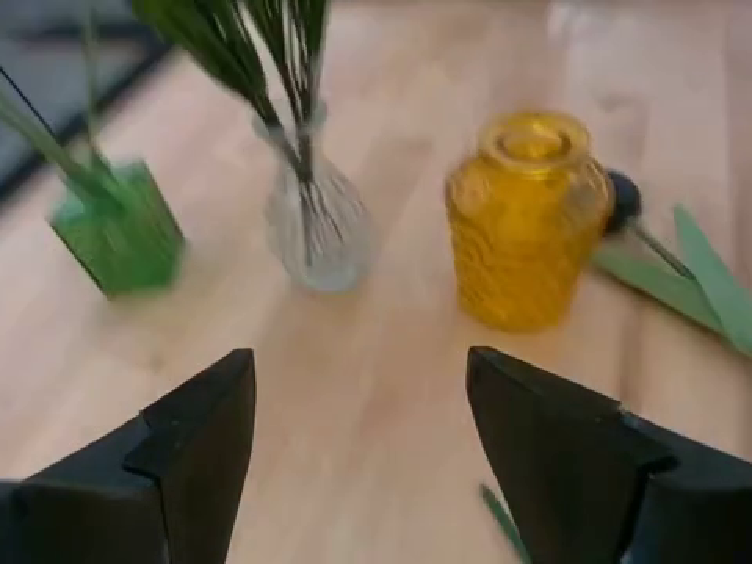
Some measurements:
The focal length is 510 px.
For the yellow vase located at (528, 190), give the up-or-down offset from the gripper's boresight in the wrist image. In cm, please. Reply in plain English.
2.1 centimeters up relative to the gripper axis.
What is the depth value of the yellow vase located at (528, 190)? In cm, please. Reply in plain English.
Around 21.2 centimeters.
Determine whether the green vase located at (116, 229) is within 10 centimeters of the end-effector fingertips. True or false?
False
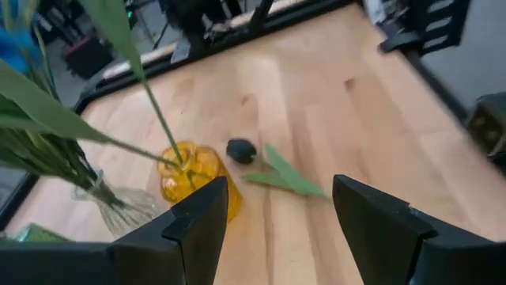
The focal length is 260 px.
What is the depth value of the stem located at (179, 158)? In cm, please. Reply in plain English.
Around 25.8 centimeters.
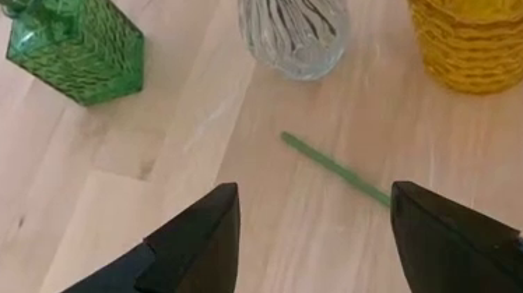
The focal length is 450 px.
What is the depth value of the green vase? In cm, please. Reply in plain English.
Around 26.6 centimeters.
